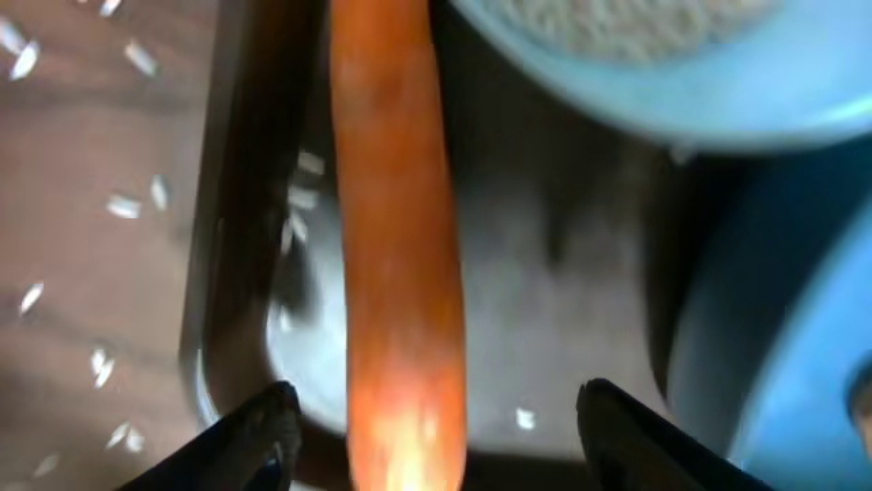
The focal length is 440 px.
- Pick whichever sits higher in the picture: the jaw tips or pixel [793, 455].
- The jaw tips.
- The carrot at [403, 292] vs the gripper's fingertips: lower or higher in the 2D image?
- Higher.
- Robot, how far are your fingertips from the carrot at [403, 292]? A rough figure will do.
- 3 centimetres.
